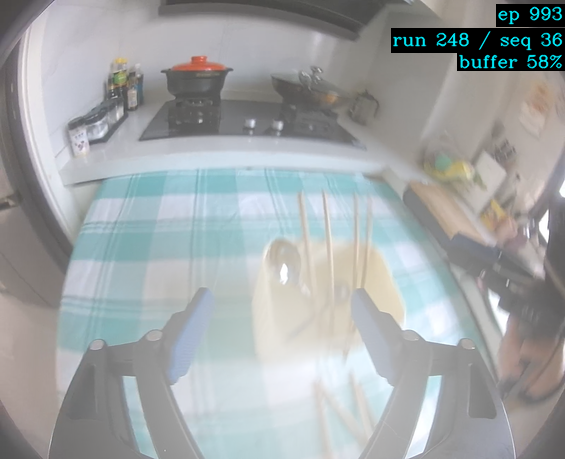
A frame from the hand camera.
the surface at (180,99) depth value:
57.2 centimeters
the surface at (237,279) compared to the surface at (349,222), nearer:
the surface at (237,279)
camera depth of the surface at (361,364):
28.1 centimeters
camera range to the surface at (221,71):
54.0 centimeters
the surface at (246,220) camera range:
43.5 centimeters
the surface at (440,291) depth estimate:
40.9 centimeters
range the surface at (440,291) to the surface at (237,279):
46.4 centimeters
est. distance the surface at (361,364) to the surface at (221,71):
83.5 centimeters
